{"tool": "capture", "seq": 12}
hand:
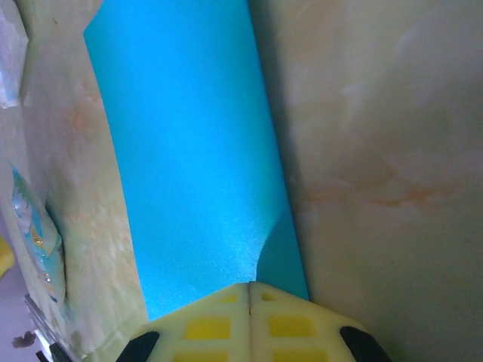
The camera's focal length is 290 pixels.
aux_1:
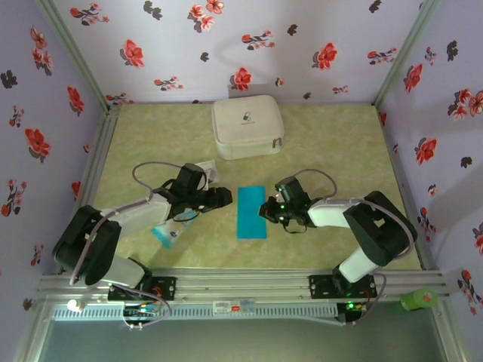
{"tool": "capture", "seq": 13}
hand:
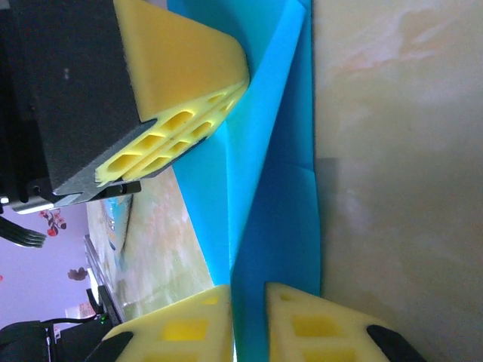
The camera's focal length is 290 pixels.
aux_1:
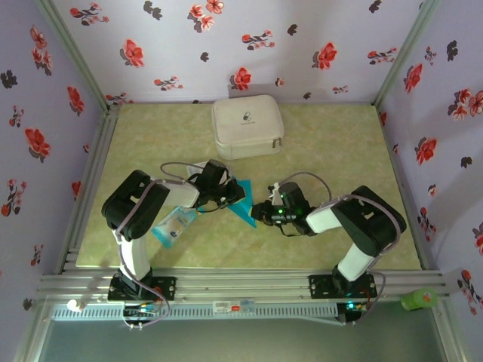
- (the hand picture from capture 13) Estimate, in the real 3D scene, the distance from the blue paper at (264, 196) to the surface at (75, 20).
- 7.3 cm
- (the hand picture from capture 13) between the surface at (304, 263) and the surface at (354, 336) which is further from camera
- the surface at (304, 263)
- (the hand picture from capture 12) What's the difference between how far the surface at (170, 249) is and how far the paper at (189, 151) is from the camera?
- 2.5 cm
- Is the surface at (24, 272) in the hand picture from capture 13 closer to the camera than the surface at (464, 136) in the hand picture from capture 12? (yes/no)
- no
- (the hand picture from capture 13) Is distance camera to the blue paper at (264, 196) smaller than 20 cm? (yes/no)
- yes
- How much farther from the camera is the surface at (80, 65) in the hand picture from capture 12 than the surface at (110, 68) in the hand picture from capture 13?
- 6.3 cm
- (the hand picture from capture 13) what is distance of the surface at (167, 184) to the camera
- 18.3 cm
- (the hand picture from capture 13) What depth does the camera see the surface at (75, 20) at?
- 7.9 cm
